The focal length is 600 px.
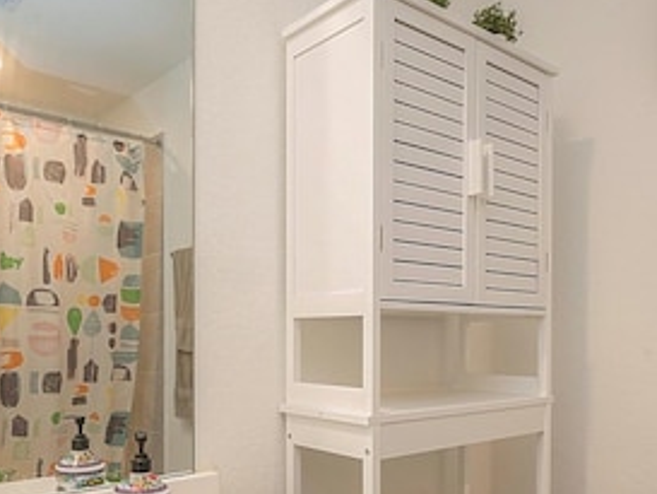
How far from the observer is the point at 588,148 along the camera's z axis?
5.18 feet

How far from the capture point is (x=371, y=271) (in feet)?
3.27

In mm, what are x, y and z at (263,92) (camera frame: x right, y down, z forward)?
(-131, -273, 1166)

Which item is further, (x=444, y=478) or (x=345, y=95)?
(x=444, y=478)

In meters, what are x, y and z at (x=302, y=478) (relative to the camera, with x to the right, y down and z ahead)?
(-0.05, 0.44, 1.10)

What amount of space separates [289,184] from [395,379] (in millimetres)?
535

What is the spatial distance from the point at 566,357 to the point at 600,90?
620 millimetres

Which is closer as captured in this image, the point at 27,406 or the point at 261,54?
the point at 27,406

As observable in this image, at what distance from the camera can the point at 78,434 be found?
2.70ft

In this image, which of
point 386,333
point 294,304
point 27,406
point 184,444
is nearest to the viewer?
point 27,406

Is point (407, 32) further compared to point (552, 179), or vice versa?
point (552, 179)

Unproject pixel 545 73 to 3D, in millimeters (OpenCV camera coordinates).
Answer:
(431, -342, 1422)

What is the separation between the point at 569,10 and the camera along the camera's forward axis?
1661 mm

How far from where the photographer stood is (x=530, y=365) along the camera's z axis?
5.08 ft

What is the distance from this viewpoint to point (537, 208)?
54.0 inches

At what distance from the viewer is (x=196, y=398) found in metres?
0.97

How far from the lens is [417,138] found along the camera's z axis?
3.65 feet

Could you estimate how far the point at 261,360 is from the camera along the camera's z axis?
1.08 m

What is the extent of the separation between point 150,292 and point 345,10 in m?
0.58

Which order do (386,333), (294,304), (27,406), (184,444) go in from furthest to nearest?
(386,333) → (294,304) → (184,444) → (27,406)

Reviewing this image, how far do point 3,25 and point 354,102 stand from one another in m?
0.54

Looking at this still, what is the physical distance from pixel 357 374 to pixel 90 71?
765 millimetres

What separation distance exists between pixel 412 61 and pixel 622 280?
2.40 ft
